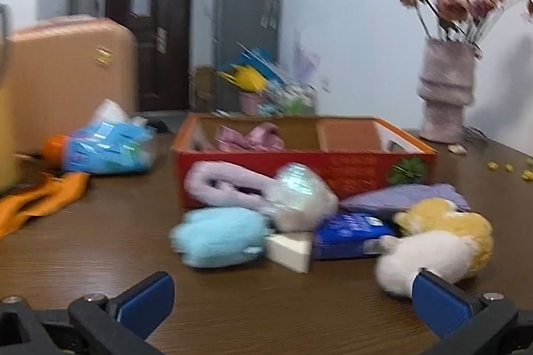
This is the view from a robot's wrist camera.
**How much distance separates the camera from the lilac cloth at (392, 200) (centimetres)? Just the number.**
39.8

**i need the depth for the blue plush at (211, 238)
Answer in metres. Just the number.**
0.320

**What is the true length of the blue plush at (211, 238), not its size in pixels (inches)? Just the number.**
3.6

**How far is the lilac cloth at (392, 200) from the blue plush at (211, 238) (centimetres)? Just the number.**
19.7

